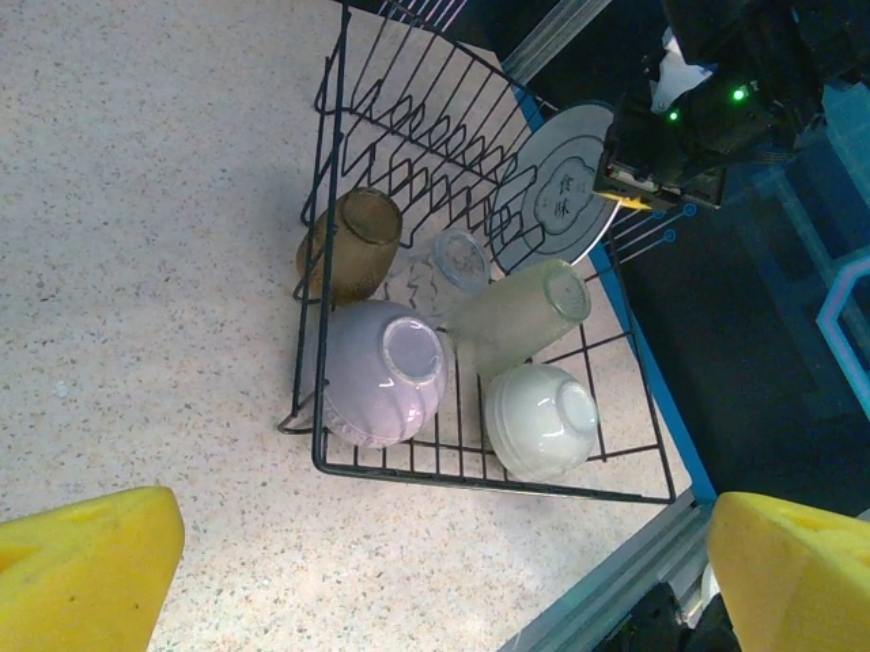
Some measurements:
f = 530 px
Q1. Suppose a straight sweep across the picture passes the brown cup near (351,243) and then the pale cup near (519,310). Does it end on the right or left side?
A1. right

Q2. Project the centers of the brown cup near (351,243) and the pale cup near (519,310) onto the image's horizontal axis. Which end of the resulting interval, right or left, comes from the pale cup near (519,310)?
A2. right

